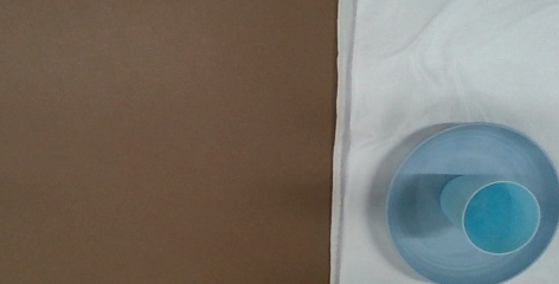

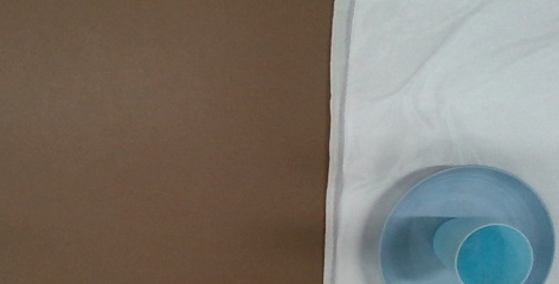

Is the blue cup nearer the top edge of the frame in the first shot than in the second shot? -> yes
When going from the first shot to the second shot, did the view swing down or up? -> up
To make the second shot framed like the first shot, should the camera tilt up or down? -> down
